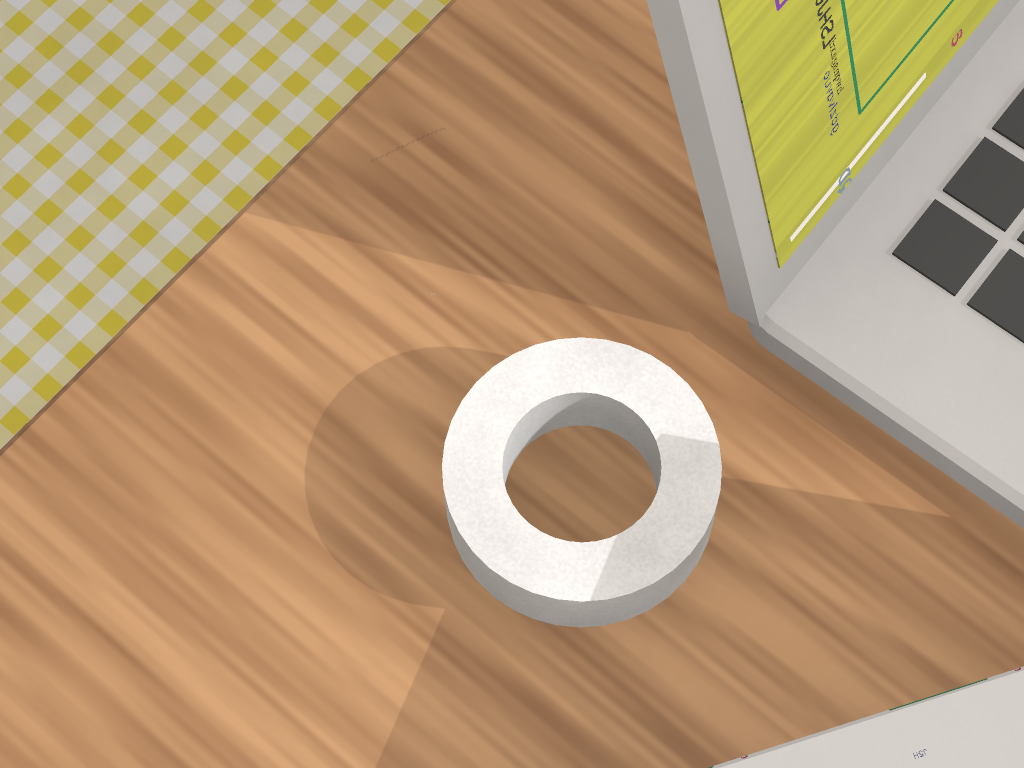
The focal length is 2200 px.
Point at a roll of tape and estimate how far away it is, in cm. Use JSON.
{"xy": [617, 406], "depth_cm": 45.1}
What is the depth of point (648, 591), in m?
0.44
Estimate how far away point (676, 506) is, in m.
0.44
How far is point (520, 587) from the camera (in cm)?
43.4
